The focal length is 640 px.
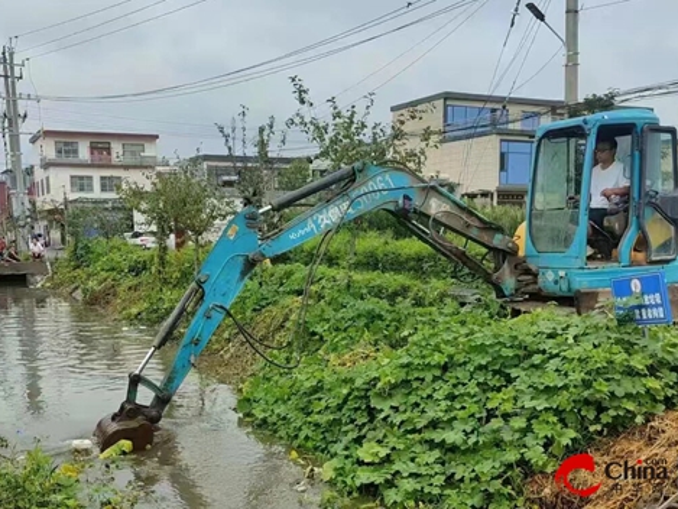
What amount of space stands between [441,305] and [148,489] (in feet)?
15.9

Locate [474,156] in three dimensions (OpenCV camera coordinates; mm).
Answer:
(8649, -6216, 40758)

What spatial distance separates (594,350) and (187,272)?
1285 cm

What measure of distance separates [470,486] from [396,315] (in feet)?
13.9

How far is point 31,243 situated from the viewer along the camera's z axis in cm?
3044

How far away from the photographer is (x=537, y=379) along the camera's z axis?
5.21 meters

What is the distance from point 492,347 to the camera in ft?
18.9

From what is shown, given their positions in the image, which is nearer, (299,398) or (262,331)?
(299,398)

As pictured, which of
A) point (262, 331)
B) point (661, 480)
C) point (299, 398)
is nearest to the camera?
point (661, 480)

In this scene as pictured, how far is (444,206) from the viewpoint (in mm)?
7848

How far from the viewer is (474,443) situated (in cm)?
509

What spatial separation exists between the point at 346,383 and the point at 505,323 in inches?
70.1

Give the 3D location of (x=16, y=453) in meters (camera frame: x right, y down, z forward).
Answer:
(-3.50, 2.16, 6.87)

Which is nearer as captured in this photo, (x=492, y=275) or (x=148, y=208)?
(x=492, y=275)

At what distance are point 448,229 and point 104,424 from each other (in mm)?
4603

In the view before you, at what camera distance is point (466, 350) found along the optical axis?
5.96 m

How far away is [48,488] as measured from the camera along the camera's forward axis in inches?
197

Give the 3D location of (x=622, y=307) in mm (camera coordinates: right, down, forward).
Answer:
(2352, 438, 5332)

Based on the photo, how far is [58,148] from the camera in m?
59.3

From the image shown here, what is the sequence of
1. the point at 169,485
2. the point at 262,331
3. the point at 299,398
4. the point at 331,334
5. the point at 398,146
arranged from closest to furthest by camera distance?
the point at 169,485 < the point at 299,398 < the point at 331,334 < the point at 262,331 < the point at 398,146

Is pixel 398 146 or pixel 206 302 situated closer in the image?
pixel 206 302

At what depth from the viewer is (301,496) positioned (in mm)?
5683

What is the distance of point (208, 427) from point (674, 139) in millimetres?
6374
